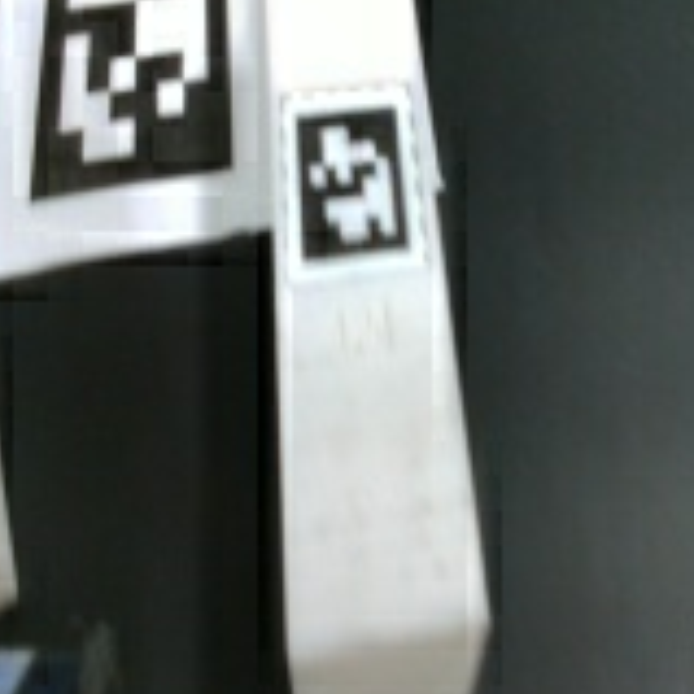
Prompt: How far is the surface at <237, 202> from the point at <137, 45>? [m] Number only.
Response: 0.040

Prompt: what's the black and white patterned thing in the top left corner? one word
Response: Marker

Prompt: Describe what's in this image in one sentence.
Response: A blurry close-up of a long white bar-like piece with a black-and-white square-patterned marker on it, next to a larger marker on a white surface at the upper left, against a dark background.

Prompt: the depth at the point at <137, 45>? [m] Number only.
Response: 0.179

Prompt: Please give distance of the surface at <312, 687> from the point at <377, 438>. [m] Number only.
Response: 0.024

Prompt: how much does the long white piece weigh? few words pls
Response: Can't tell from a photo.

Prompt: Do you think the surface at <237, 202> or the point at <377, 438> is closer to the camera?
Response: point at <377, 438>

